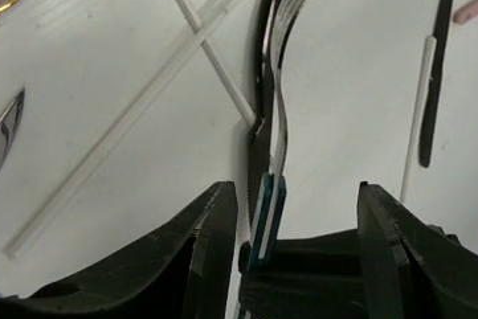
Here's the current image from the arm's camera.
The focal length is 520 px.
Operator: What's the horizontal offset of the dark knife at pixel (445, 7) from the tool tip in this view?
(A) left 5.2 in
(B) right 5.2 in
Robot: B
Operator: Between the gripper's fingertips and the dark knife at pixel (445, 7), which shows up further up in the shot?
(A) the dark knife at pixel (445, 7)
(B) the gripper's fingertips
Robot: A
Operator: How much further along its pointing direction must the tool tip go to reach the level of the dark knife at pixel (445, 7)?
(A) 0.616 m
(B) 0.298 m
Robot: B
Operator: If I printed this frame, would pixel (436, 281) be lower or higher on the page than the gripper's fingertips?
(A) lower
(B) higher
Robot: A
